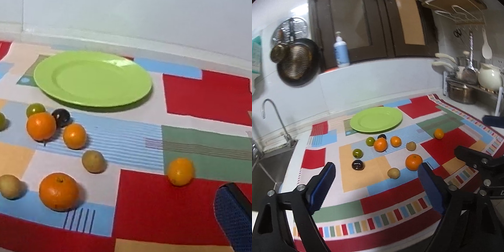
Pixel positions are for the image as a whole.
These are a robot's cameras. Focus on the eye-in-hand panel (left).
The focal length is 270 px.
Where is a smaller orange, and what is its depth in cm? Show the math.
Pixel: (75, 135)
Edges: (75, 123), (75, 149)
Size in the image = 149 − 123 = 26 px
True size ≈ 3.4 cm
Distance from the camera = focal length × true size ÷ size in the image = 270 × 3.4 ÷ 26 = 35.3 cm
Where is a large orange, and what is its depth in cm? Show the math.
Pixel: (58, 191)
Edges: (43, 178), (76, 207)
Size in the image = √((76 − 43)² + (207 − 178)²) = 44 px
True size ≈ 4.4 cm
Distance from the camera = focal length × true size ÷ size in the image = 270 × 4.4 ÷ 44 = 27.0 cm
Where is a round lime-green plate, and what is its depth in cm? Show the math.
Pixel: (93, 78)
Edges: (33, 75), (152, 86)
Size in the image = √((152 − 33)² + (86 − 75)²) = 120 px
True size ≈ 21.6 cm
Distance from the camera = focal length × true size ÷ size in the image = 270 × 21.6 ÷ 120 = 48.6 cm
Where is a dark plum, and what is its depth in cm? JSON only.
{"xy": [61, 117], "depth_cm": 37.6}
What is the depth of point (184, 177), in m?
0.30
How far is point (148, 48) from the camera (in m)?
0.58
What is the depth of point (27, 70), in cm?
52.6
